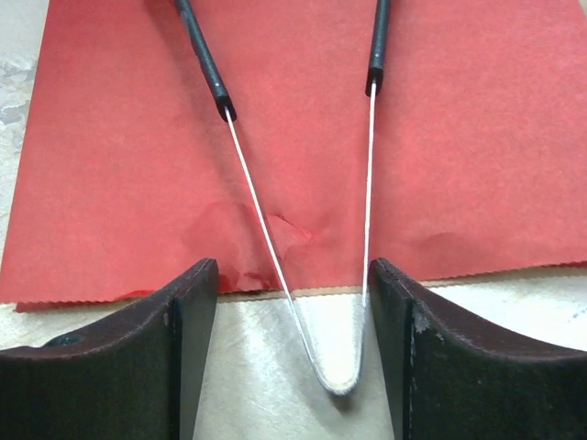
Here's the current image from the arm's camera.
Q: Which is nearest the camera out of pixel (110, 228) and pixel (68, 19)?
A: pixel (110, 228)
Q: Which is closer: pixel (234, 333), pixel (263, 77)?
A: pixel (234, 333)
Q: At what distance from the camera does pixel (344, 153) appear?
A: approx. 17.0 centimeters
